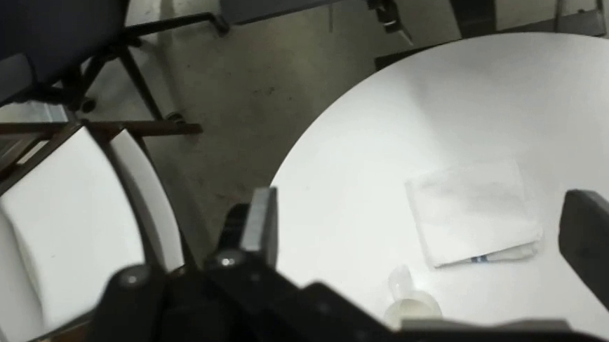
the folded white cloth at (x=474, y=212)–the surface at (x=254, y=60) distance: 154.7 cm
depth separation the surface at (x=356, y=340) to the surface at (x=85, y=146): 158.5 cm
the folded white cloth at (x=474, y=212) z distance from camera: 84.1 cm
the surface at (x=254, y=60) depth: 220.2 cm
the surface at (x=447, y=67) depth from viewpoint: 86.3 cm
